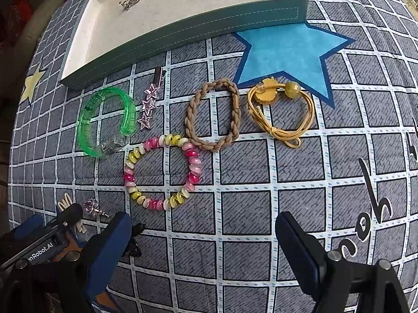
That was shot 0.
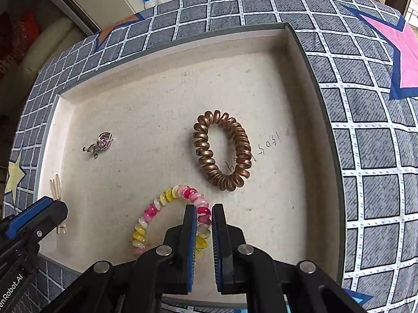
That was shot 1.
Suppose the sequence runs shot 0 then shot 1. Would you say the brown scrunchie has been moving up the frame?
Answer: no
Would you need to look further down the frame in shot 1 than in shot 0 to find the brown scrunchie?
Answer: yes
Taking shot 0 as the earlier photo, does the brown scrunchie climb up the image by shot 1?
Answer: no
